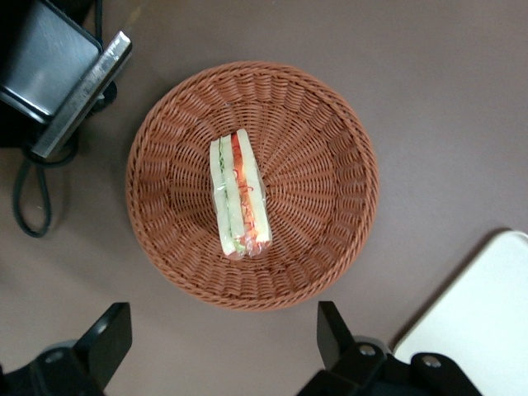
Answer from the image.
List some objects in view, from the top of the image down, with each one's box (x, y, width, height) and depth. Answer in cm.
brown wicker basket: [126, 62, 252, 248], 40.9 cm
wrapped sandwich: [210, 129, 61, 131], 33.5 cm
white tray: [394, 231, 134, 165], 46.8 cm

